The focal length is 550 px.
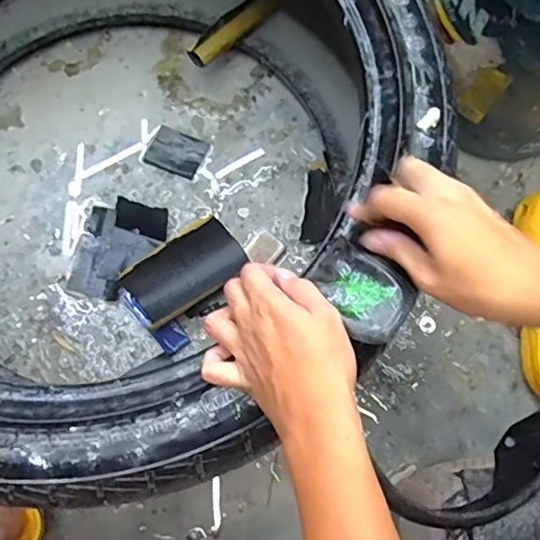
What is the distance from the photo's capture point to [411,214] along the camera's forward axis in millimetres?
345

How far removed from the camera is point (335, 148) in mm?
703

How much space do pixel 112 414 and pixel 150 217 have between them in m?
0.332

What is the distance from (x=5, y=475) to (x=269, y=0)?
0.655m

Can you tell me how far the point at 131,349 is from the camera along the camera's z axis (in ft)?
2.172

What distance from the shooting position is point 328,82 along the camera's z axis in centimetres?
73.7

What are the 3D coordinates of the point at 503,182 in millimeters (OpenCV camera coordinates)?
(313, -117, 737)

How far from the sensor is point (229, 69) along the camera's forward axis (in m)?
0.781

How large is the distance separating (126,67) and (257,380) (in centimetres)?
56.9

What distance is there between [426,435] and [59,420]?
425 millimetres

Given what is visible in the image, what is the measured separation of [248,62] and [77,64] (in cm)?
24.1

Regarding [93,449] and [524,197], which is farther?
[524,197]

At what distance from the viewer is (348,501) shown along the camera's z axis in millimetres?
294

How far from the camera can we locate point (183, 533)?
2.004 feet

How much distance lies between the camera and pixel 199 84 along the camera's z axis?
0.770 metres

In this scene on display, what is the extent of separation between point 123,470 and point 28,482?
0.067 meters

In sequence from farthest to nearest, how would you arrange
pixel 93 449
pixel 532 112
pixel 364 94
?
pixel 532 112 → pixel 364 94 → pixel 93 449

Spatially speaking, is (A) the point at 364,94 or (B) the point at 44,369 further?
(B) the point at 44,369

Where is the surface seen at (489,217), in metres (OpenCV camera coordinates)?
(0.134, -0.032, 0.336)

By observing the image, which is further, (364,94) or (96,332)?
(96,332)

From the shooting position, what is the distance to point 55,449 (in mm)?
394

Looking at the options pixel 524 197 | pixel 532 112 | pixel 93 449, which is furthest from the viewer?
pixel 524 197

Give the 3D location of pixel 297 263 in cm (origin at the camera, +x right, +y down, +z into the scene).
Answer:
(3.5, -0.8, 69.5)
